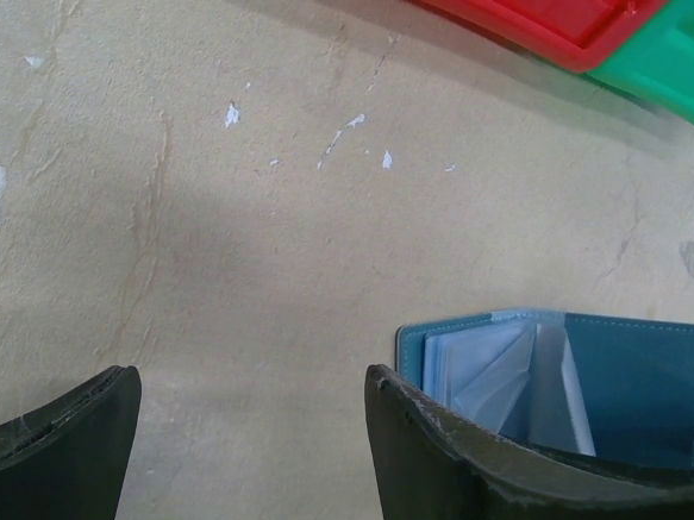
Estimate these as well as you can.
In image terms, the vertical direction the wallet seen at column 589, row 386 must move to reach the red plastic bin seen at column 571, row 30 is up.
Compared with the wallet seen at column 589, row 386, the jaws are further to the left in the image.
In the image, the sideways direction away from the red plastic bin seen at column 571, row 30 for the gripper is left.
